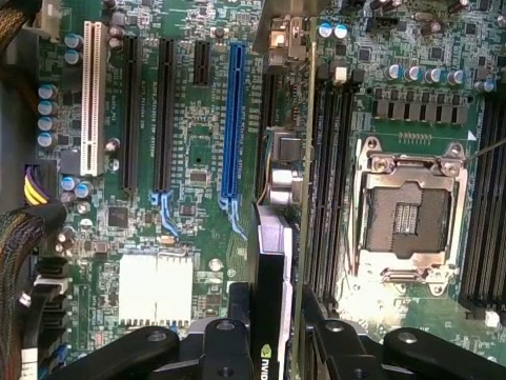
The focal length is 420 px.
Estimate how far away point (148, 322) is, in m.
0.261
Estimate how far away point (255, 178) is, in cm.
25.4
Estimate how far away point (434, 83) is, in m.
0.258
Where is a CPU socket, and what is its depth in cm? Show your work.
Location: (410, 196)
Opposite edges: (402, 282), (412, 155)
Apparent size = √((412 - 402)² + (282 - 155)²) = 127 px
Real size ≈ 8.3 cm
Depth = focal length · real size / apparent size = 420 · 8.3 / 127 = 27.4 cm
